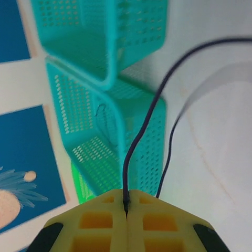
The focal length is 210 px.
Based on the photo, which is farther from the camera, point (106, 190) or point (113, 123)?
point (113, 123)

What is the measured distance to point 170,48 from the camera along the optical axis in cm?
27.6

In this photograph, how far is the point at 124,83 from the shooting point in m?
0.345

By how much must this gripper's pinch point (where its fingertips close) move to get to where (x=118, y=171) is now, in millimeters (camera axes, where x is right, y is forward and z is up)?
(-18, 377, -70)

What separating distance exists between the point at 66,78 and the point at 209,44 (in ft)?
1.214

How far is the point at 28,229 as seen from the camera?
0.739 meters

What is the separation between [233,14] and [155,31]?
0.288ft

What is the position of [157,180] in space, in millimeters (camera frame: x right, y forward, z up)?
(56, 371, -99)

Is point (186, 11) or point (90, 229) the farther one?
point (186, 11)

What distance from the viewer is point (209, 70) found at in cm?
23.4

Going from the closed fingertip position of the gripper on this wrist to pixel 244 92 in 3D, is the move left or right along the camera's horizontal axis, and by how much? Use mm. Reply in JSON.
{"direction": "right", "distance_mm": 119}

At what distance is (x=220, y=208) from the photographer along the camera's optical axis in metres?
0.282

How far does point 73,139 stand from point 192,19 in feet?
1.460

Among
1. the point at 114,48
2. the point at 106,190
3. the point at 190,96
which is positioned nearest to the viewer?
the point at 114,48

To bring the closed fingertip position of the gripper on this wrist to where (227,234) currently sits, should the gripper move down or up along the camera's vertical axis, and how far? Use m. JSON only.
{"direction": "down", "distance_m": 0.117}

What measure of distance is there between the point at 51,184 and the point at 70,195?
0.345ft

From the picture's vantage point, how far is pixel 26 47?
1.603 ft

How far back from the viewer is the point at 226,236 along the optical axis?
0.287 metres

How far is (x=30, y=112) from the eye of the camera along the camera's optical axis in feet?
1.842

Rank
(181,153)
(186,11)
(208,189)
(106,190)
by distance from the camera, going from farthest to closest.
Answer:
(106,190)
(181,153)
(208,189)
(186,11)

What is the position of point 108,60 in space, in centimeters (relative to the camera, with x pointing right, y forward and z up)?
(-1.8, 21.1, 6.7)

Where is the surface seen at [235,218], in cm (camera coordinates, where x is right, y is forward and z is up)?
(14.1, 26.4, -11.9)

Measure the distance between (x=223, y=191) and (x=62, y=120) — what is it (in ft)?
1.383

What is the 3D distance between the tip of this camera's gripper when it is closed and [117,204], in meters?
0.019

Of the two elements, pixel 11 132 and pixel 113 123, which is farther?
pixel 11 132

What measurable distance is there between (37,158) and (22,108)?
169 millimetres

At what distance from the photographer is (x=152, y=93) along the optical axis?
325 millimetres
